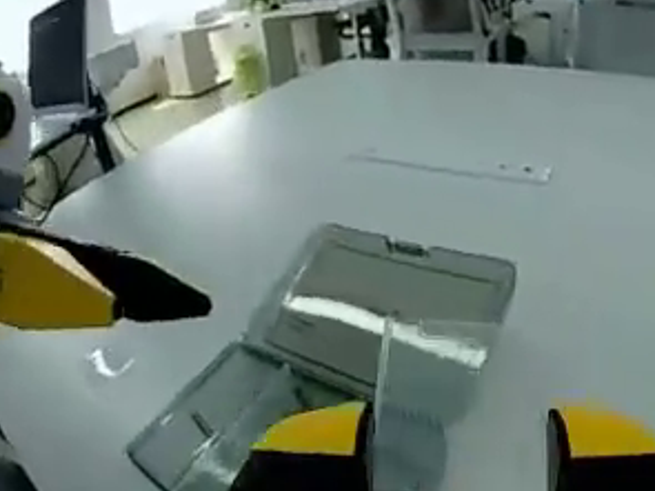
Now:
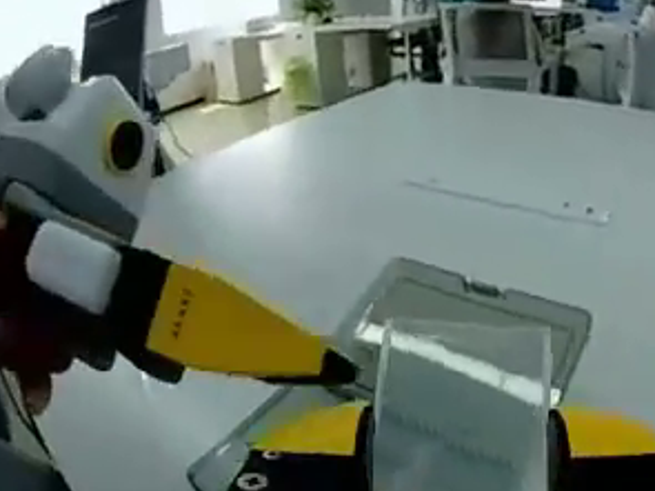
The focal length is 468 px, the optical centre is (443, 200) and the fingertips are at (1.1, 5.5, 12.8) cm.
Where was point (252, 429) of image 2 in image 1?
[185, 403]
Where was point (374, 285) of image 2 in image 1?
[301, 252]
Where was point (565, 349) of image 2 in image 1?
[491, 303]
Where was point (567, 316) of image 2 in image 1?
[490, 269]
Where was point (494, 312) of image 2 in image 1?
[417, 270]
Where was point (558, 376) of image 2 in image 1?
[487, 332]
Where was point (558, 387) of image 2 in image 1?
[487, 344]
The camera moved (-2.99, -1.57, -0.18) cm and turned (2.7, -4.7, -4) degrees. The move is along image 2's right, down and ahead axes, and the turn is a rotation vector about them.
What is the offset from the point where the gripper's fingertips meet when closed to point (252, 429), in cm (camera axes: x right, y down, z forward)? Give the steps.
In image 1: (185, 403)
Lens distortion: too large to triangulate
Estimated depth ≈ 25.4 cm
Right of the camera ≈ -12.2 cm
Down from the camera ≈ 14.6 cm
From the fingertips = (right, down, depth) - fingertips = (-12.2, 14.6, 25.4) - (1.1, 5.5, 12.8) = (-13.3, 9.1, 12.6) cm
Between the fingers? no
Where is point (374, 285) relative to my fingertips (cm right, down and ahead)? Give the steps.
In image 1: (301, 252)
Lens distortion: too large to triangulate
Estimated depth ≈ 36.0 cm
Right of the camera = (x - centre x) · depth / focal length = (374 - 443) · 36.0 / 468 = -5.3 cm
Down from the camera = (y - centre y) · depth / focal length = (285 - 200) · 36.0 / 468 = 6.5 cm
From the fingertips = (right, down, depth) - fingertips = (-5.3, 6.5, 36.0) - (1.1, 5.5, 12.8) = (-6.4, 1.0, 23.2) cm
Between the fingers? no
